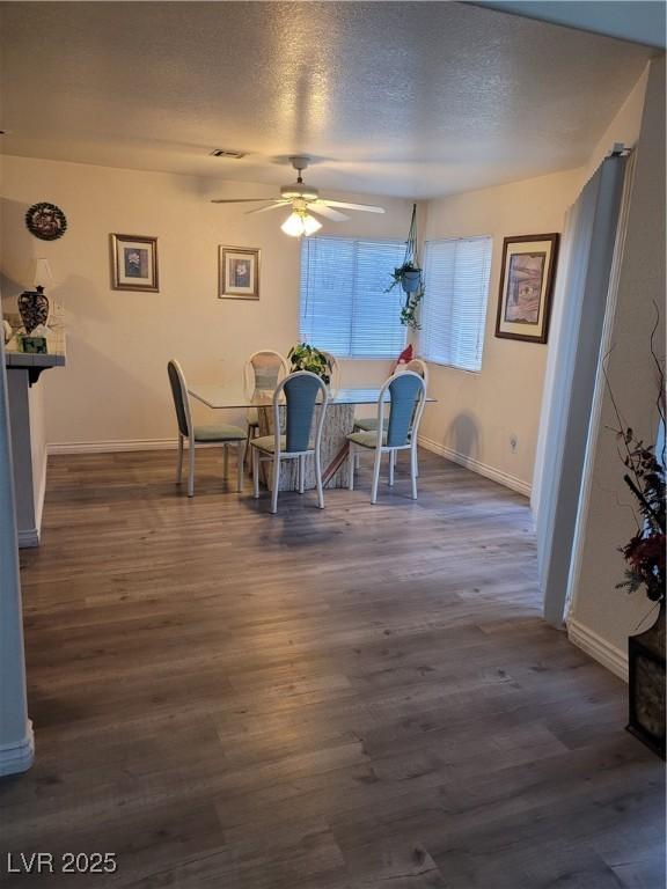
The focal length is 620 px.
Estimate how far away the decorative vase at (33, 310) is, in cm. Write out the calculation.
Edge pixels: (30, 289), (30, 334)
True size ≈ 27.3 cm
Apparent size = 334 − 289 = 45 px
Depth = focal length × true size / apparent size = 620 × 27.3 / 45 = 376.1 cm
